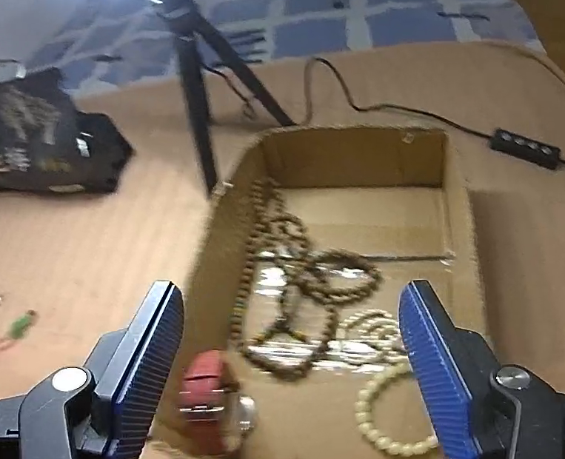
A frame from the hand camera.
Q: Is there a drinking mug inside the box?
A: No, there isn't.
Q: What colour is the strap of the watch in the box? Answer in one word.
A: Red
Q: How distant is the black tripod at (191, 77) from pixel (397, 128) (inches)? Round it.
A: 7
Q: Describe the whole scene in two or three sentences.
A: An open box holds strings of beads and a watch, seen between the two jaws of a gripper. Around it on a plain tan surface are tripod legs, a cable with a small control, and a dark printed bag. A patterned cloth lies in the background.
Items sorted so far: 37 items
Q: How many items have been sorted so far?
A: 37 items
